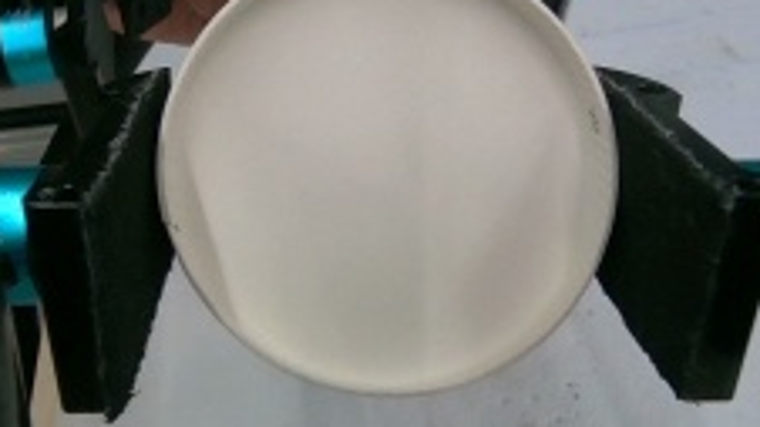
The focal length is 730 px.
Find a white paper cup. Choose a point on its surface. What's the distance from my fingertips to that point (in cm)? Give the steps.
Where the fingertips would meet: at (372, 220), depth ~ 11.2 cm
White paper cup: at (388, 156), depth ~ 9.5 cm
Ahead = object depth - fingertip depth = 9.5 - 11.2 = -1.7 cm
Right of the fingertips ~ 0.1 cm
Down from the fingertips ~ -1.0 cm
Straight-line distance = sqrt(ahead**2 + right**2 + down**2) = sqrt((-1.7)**2 + 0.1**2 + (-1.0)**2) = 2.0 cm
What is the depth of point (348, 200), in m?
0.10
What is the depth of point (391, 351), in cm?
9.5
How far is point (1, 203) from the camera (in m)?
0.08
